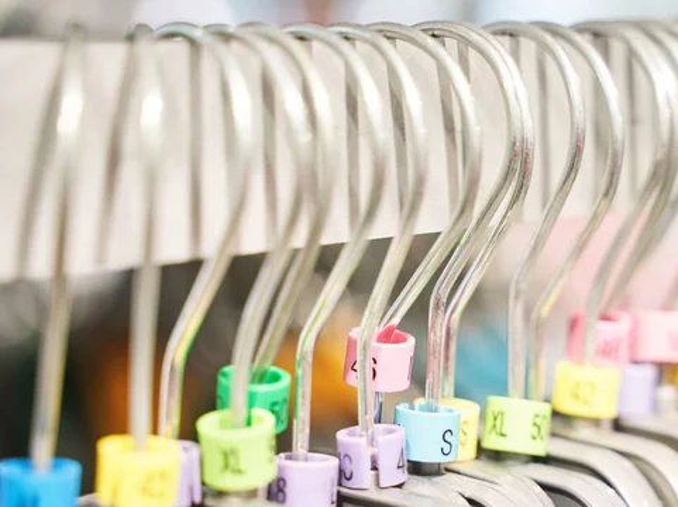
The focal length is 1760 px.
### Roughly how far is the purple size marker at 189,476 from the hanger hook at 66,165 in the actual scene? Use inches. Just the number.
2.4

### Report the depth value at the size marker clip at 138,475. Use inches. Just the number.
11.2

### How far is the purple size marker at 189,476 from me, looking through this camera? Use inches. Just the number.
11.7

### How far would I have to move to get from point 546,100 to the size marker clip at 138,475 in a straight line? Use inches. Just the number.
5.6

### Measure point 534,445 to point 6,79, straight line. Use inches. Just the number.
4.9

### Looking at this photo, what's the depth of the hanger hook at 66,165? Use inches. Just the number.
10.6

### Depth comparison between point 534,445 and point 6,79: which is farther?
point 534,445

